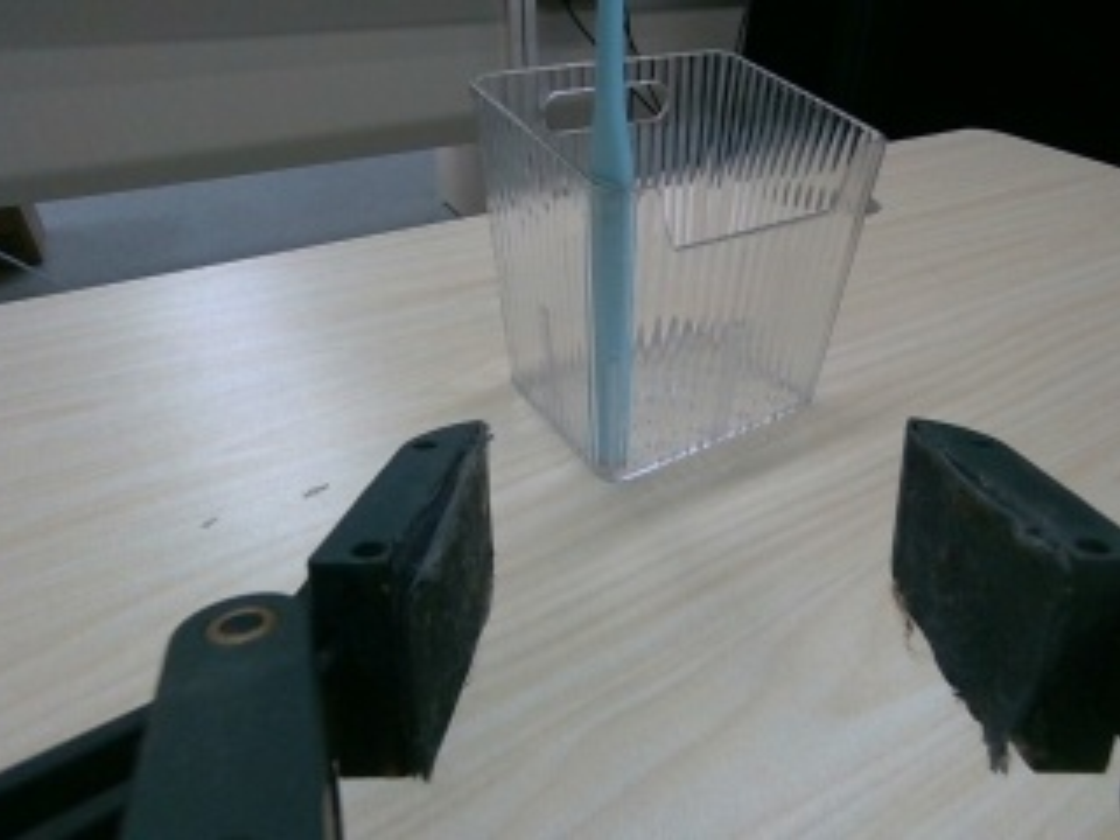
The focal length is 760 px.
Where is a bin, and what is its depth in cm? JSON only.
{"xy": [684, 264], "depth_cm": 22.2}
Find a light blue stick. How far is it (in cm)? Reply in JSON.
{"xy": [610, 229], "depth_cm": 20.5}
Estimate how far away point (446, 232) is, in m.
0.44
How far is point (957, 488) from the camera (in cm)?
8.6
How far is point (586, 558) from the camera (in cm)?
23.5
